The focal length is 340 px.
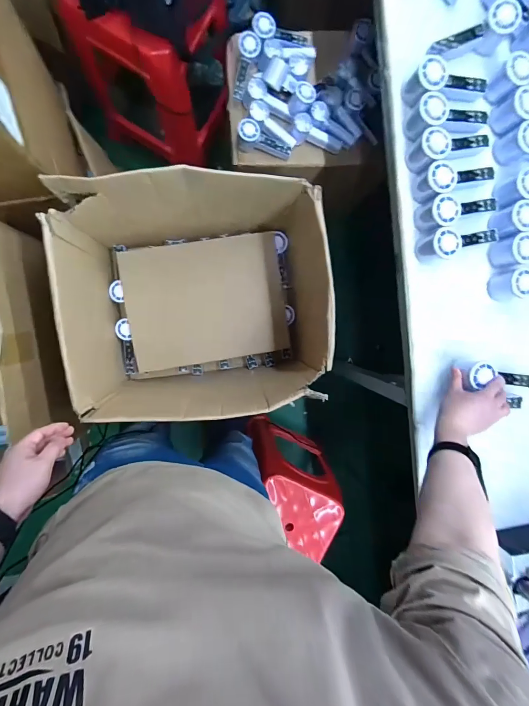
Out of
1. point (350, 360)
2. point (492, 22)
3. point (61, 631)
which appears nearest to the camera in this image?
point (61, 631)

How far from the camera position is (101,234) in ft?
2.393

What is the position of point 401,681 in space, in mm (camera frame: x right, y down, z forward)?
(95, 229, 236)

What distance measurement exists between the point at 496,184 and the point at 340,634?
81.5 cm

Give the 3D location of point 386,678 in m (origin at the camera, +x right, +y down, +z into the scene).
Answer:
(0.086, 0.228, 0.237)

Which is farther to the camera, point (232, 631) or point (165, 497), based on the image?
point (165, 497)

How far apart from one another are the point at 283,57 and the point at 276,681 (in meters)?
1.226

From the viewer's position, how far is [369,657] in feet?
0.821

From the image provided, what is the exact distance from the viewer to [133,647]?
0.724 feet

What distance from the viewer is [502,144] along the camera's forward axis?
2.189 ft

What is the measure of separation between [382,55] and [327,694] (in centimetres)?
99.6

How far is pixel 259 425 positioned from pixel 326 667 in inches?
41.86

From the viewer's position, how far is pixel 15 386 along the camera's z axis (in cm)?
64.0

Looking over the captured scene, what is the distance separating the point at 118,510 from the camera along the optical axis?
1.226 ft

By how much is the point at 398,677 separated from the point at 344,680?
0.143 ft

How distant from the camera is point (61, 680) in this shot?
7.92 inches

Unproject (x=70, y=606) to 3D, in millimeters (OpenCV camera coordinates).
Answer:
(-142, 186, 248)

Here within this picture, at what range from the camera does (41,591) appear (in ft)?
0.913

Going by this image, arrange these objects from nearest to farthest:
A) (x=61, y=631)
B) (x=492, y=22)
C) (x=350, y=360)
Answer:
(x=61, y=631)
(x=492, y=22)
(x=350, y=360)

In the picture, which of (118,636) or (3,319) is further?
(3,319)

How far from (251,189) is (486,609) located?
0.779m

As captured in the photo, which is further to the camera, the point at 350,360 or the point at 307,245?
the point at 350,360

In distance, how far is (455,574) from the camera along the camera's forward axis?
0.339 m
